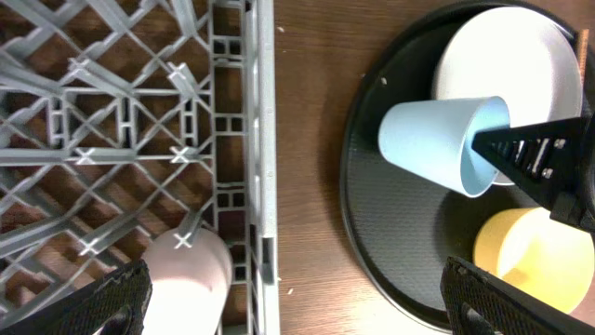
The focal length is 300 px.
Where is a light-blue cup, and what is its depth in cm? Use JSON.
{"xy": [430, 128], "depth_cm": 22.7}
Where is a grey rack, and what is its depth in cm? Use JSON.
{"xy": [59, 145], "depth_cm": 24.0}
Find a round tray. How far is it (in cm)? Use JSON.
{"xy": [414, 222], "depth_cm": 32.6}
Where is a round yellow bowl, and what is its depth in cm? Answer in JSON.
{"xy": [532, 250], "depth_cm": 35.0}
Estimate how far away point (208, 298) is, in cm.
17.9
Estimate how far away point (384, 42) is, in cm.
31.3
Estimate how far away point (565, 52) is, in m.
0.335
